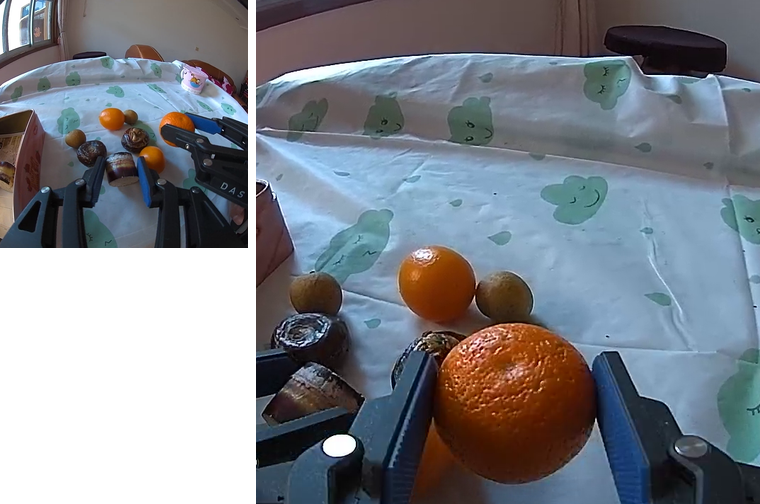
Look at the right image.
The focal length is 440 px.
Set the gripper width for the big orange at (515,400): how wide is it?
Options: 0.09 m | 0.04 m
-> 0.04 m
